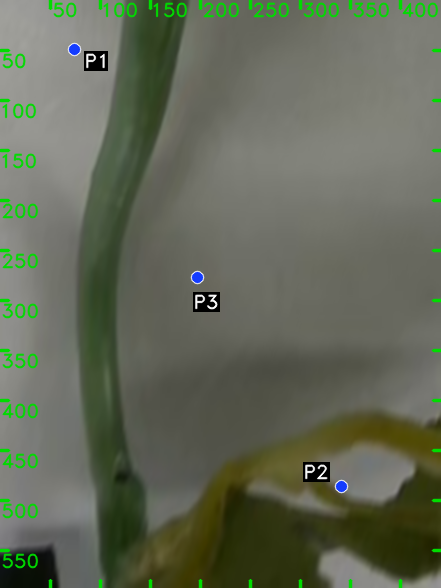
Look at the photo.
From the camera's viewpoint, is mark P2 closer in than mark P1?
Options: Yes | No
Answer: No
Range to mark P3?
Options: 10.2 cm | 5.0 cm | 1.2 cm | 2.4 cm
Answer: 10.2 cm
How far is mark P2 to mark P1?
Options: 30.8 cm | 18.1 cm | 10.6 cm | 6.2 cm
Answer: 6.2 cm
